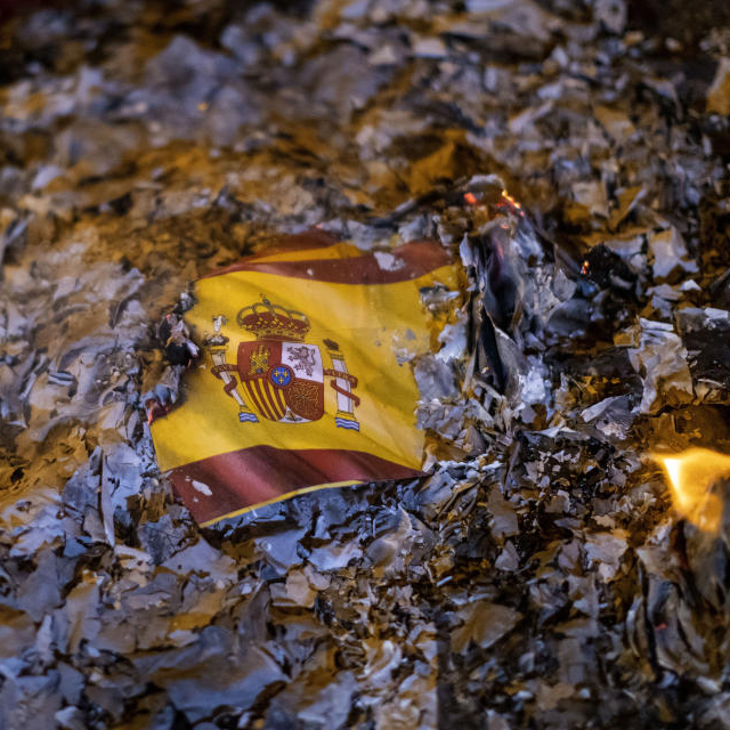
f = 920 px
Q: Does the partially burned spanish flag at <301, 374> fit in 10 cm of space side to side?
A: No
Q: So how far away from us is the partially burned spanish flag at <301, 374> in this picture? I need it in centimetres.
A: Roughly 36.1 cm
